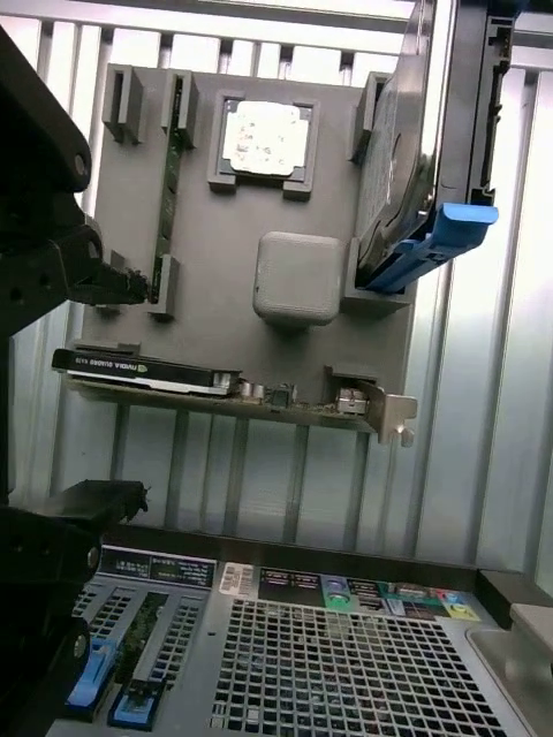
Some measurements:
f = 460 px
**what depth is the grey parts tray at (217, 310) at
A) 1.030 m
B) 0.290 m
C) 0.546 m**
B

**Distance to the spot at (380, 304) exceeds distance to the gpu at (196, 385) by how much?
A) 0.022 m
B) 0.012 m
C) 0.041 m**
C

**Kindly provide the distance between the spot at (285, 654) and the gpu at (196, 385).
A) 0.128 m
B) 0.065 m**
A

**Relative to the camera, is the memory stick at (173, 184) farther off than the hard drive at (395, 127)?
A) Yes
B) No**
A

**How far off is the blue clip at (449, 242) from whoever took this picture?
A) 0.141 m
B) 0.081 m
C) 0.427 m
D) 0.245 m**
A

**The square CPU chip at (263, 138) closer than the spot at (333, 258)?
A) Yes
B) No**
B

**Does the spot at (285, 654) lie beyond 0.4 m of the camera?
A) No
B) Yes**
A

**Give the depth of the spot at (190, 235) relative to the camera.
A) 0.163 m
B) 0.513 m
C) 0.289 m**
C

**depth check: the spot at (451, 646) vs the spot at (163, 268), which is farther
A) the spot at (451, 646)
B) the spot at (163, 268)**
B

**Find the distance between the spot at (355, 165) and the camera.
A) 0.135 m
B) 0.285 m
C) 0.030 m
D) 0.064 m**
B

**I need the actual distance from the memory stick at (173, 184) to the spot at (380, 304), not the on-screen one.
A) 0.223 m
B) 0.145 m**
B

